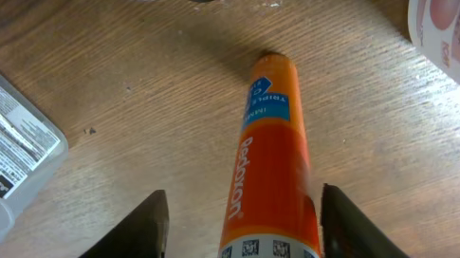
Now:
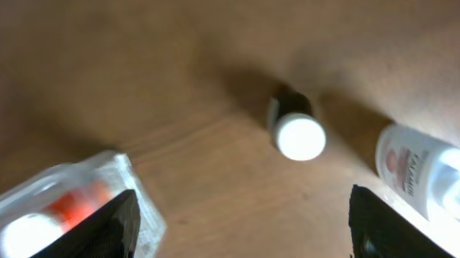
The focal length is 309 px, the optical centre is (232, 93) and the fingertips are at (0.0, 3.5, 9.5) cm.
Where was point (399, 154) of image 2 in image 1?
out of view
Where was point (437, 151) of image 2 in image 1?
out of view
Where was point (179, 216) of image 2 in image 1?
[86, 123]
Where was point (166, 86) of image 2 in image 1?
out of view
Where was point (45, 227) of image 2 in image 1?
out of view
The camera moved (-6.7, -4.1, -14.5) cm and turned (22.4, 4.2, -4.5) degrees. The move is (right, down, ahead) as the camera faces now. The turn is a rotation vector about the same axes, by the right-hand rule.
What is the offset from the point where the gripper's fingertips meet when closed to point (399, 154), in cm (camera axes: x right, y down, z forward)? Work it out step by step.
Same point in image 1: out of view, so can't triangulate
Estimated depth: about 26.3 cm
Right of the camera: about 14.4 cm
Down from the camera: about 5.2 cm
From the fingertips = (right, down, depth) - fingertips = (14.4, 5.2, 26.3) - (0.0, 3.5, 9.5) = (14.4, 1.7, 16.8) cm
Between the fingers? no
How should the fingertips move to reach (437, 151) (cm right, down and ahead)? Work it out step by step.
Same point in image 1: out of view, so can't triangulate
Estimated depth: about 22.0 cm
Right of the camera: about 14.8 cm
Down from the camera: about 4.2 cm
From the fingertips = (right, down, depth) - fingertips = (14.8, 4.2, 22.0) - (0.0, 3.5, 9.5) = (14.8, 0.7, 12.5) cm
Between the fingers? no
